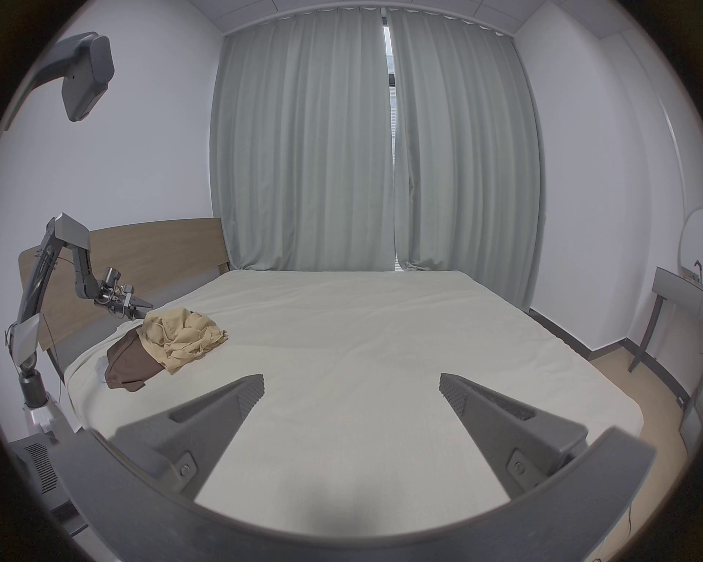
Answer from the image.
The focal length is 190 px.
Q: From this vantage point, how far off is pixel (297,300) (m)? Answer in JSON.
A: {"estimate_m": 0.92}
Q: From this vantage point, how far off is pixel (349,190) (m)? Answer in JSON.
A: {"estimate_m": 1.29}
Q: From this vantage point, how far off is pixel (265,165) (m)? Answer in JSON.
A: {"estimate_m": 1.26}
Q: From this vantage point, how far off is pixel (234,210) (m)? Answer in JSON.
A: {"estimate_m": 1.38}
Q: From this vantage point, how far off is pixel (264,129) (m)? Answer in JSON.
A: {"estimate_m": 1.16}
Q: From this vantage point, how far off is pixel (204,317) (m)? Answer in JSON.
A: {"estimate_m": 0.55}
